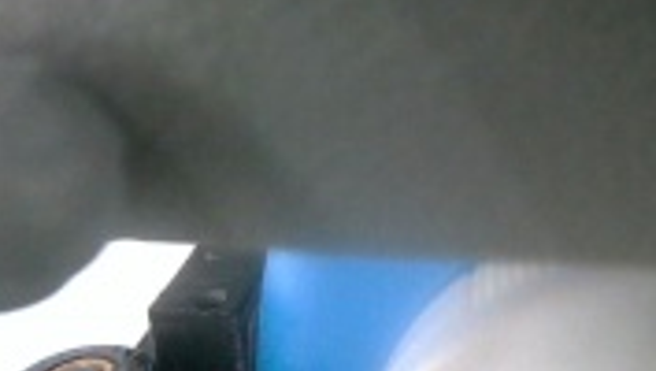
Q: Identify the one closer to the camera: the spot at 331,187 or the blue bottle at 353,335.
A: The spot at 331,187
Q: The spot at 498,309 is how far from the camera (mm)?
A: ~65 mm
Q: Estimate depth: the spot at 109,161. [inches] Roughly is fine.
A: ~2 in
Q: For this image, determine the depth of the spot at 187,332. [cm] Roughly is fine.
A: ~9 cm
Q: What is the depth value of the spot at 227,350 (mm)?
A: ~89 mm
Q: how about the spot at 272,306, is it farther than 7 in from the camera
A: No
